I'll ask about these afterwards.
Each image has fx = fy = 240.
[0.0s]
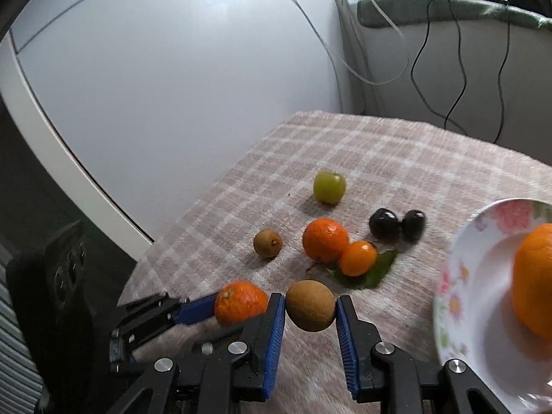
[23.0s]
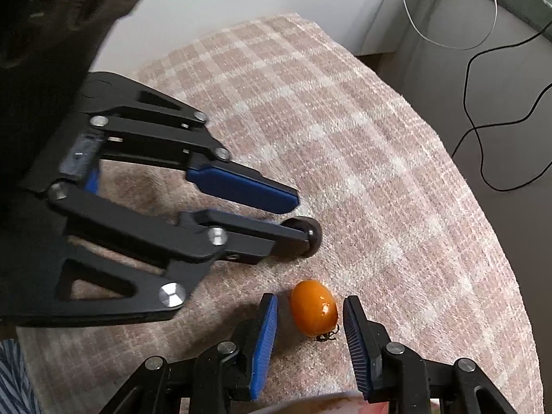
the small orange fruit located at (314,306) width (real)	0.022 m.
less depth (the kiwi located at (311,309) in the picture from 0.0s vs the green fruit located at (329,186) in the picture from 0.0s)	The kiwi.
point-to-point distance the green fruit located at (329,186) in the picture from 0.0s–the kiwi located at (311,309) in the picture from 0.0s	0.145 m.
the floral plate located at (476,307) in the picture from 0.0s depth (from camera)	0.127 m.
